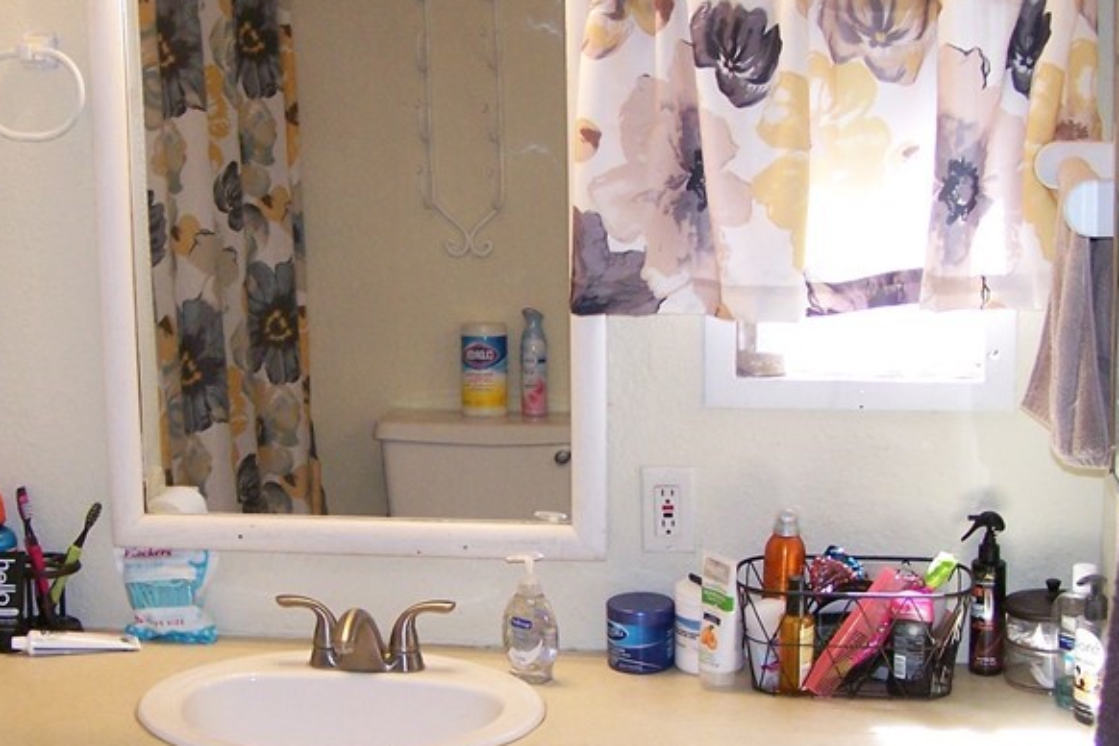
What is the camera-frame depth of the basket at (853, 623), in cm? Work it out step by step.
Edges: (739, 600), (969, 604)
True span parallel to the image plane ~ 28.9 cm
Apparent span = sqrt((969 - 739)**2 + (604 - 600)**2) = 230 px
Focal length ~ 2160 px
Depth = focal length * true span / apparent span = 2160 * 28.9 / 230 = 271.4 cm
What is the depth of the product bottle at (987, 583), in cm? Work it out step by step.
Edges: (983, 511), (987, 676)
True span parallel to the image plane ~ 21.0 cm
Apparent span = sqrt((987 - 983)**2 + (676 - 511)**2) = 165 px
Depth = focal length * true span / apparent span = 2160 * 21.0 / 165 = 274.9 cm
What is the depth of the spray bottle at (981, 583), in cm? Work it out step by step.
Edges: (983, 511), (987, 676)
True span parallel to the image plane ~ 21.0 cm
Apparent span = sqrt((987 - 983)**2 + (676 - 511)**2) = 165 px
Depth = focal length * true span / apparent span = 2160 * 21.0 / 165 = 274.9 cm
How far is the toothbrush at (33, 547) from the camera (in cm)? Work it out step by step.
Edges: (21, 486), (50, 626)
True span parallel to the image plane ~ 19.6 cm
Apparent span = sqrt((50 - 21)**2 + (626 - 486)**2) = 143 px
Depth = focal length * true span / apparent span = 2160 * 19.6 / 143 = 296.1 cm
